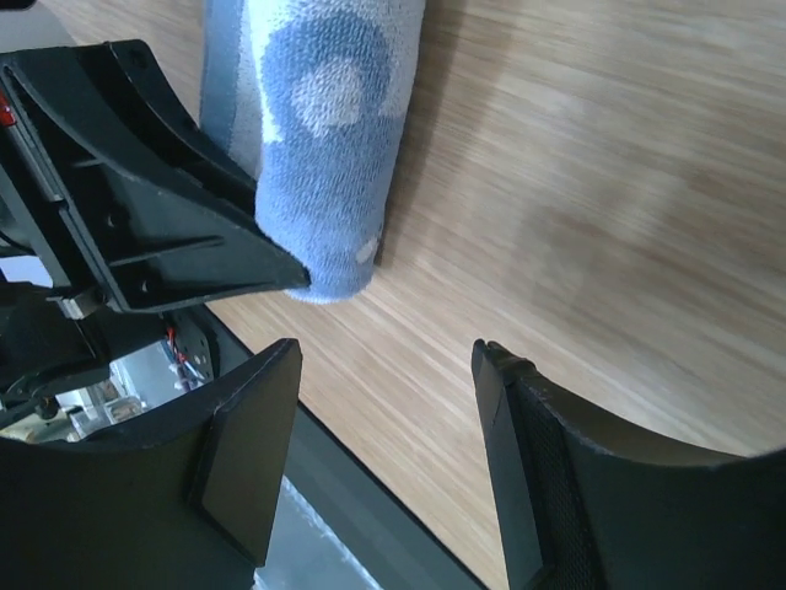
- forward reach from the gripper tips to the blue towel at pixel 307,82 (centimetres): 4
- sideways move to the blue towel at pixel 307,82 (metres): 0.02 left
